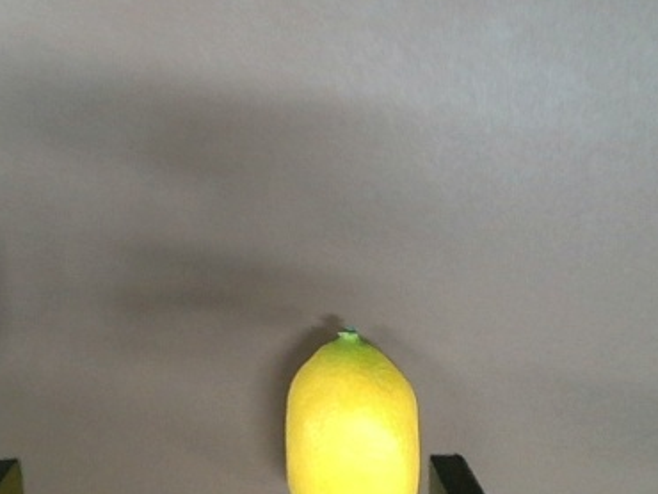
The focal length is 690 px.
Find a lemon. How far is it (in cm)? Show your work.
Pixel: (353, 411)
Opposite edges: (287, 434), (417, 434)
Size in pixels = 417 - 287 = 130 px
Actual size ≈ 5.4 cm
Distance = focal length · actual size / size in pixels = 690 · 5.4 / 130 = 28.7 cm
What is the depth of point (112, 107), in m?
0.330
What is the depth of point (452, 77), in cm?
31.0
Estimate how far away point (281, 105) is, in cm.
32.1
